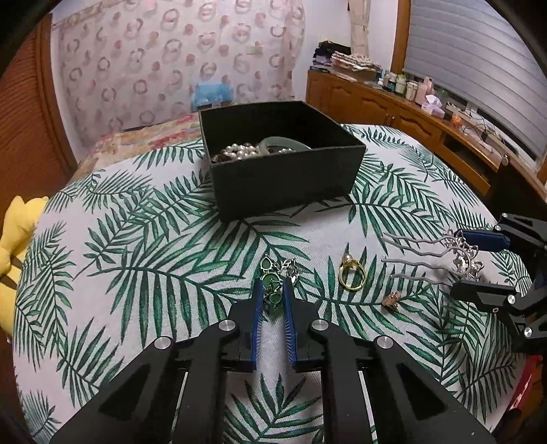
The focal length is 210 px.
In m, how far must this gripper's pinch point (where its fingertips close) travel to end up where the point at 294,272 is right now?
0.020

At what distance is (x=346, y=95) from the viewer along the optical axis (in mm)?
1381

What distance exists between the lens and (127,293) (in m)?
0.123

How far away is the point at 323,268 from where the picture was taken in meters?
0.146

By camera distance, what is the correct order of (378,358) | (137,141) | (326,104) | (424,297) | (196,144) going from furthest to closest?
(326,104)
(137,141)
(196,144)
(424,297)
(378,358)

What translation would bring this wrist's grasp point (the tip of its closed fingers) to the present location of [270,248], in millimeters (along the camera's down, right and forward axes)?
(-23, -2, 25)

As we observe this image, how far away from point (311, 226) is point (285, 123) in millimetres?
149

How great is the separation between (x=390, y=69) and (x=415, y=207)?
6.304ft

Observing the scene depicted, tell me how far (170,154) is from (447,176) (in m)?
0.430

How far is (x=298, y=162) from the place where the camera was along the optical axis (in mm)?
145

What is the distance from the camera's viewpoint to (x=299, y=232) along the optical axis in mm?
167

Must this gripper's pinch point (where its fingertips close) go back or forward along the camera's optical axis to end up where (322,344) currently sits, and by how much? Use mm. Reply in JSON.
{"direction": "back", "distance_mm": 59}

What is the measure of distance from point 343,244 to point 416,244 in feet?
0.257

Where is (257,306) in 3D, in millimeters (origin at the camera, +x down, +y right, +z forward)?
(35, -8, 96)

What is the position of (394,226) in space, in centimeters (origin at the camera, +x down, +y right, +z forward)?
(-0.5, 11.5, 17.6)

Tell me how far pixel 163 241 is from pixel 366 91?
5.466 ft

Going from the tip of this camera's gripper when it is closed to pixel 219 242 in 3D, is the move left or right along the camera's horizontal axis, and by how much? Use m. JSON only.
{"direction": "left", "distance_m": 0.040}

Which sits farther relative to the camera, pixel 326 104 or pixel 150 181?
pixel 326 104

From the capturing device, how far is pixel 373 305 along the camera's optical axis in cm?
12.8

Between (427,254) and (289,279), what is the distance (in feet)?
0.449

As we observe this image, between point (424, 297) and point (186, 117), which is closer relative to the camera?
point (424, 297)

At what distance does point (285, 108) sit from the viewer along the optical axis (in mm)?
225

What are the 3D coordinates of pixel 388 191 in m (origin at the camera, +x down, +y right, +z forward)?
(-0.047, 0.130, 0.209)

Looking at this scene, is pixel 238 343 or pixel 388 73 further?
pixel 388 73

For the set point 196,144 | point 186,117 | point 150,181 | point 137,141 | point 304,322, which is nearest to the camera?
point 304,322

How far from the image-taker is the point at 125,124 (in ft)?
4.589

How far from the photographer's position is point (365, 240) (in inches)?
6.46
